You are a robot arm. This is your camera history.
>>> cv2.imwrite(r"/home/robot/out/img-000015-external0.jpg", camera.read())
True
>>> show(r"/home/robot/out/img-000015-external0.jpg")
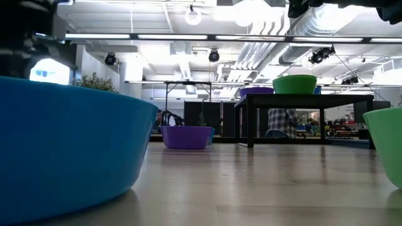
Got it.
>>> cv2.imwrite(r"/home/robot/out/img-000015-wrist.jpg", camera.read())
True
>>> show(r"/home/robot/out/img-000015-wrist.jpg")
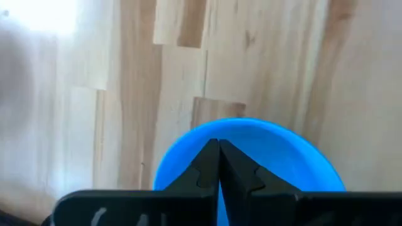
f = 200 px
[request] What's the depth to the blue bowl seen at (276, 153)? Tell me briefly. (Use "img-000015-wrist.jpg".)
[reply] Its depth is about 14.5 centimetres.
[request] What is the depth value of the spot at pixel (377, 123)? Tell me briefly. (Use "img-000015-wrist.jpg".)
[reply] I'd say 13.2 centimetres.
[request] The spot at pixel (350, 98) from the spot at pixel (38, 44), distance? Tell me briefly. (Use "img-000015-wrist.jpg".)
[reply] roughly 28.0 centimetres
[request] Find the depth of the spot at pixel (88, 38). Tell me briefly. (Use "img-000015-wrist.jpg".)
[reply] Close to 18.7 centimetres.
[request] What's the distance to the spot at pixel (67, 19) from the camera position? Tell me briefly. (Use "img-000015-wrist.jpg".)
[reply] I'd estimate 19.2 centimetres.
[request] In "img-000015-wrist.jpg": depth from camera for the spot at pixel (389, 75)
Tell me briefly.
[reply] I'd say 12.9 centimetres.
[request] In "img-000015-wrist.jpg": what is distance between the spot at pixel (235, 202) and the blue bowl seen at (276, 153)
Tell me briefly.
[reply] Roughly 8.3 centimetres.
